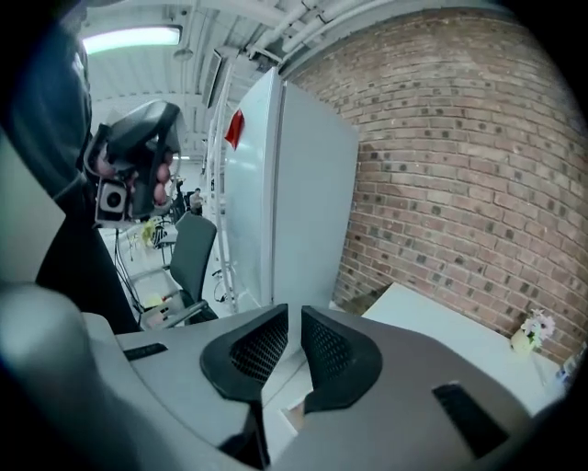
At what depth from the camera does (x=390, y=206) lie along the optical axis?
23.78 inches

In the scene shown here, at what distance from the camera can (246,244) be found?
51.2 cm

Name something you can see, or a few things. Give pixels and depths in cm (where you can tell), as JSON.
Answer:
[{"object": "brick wall", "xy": [441, 174]}, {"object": "white cabinet", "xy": [294, 183], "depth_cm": 43.5}]

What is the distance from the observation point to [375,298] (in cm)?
71.3

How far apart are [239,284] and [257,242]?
40.5cm

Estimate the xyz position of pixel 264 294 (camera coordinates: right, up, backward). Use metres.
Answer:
(-0.116, -0.225, -0.486)

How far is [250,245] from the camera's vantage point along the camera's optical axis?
48.8 cm

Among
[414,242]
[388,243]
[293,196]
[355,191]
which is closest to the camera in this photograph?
[293,196]

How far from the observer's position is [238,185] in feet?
1.641

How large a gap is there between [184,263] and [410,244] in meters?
1.095

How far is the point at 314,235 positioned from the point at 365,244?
1.172 ft

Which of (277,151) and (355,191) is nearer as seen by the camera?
(277,151)

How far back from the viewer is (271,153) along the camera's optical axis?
349 mm

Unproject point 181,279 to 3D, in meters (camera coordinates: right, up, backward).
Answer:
(-0.572, -0.225, -0.567)

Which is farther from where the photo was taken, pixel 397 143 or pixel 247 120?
pixel 397 143

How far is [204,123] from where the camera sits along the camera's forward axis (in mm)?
2131

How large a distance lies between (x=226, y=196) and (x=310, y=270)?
0.549 meters

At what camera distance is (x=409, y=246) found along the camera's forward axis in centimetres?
55.0
